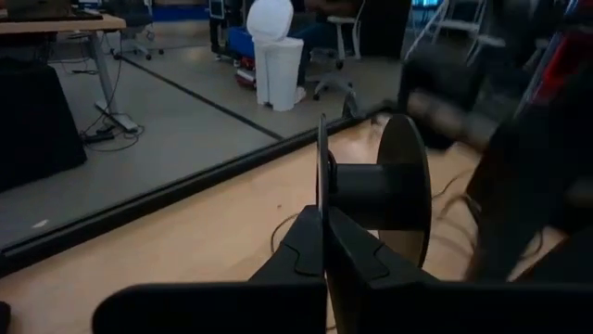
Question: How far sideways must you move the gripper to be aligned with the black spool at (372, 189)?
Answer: 0.9 inches to the right

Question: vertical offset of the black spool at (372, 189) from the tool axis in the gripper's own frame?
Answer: 0.1 inches up

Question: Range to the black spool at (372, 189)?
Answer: 5.2 inches

